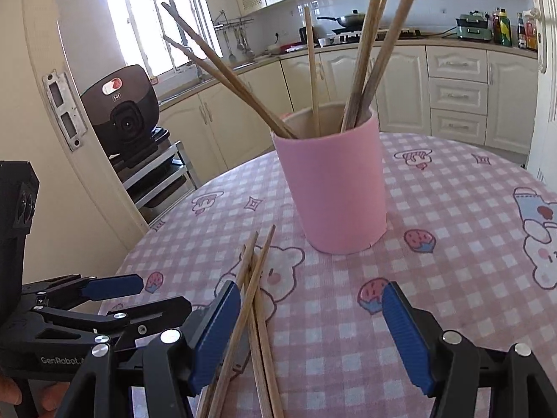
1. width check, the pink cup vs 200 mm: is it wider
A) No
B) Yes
A
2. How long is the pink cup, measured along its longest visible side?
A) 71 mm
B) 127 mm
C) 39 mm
B
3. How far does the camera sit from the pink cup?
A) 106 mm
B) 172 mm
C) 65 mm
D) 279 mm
B
